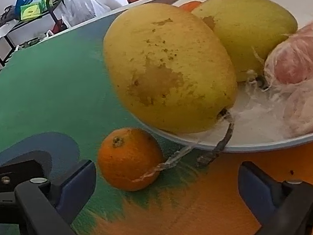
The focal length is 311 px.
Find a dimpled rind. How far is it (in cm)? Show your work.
Pixel: (129, 158)
Edge pixels: (106, 136), (152, 182)
Span in the image = √((152 - 106)² + (182 - 136)²) = 65 px
Actual span ≈ 3.8 cm
Depth = focal length × actual span / span in the image = 311 × 3.8 / 65 = 18.2 cm
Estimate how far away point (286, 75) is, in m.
0.166
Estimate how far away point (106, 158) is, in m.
0.173
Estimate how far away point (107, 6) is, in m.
1.822
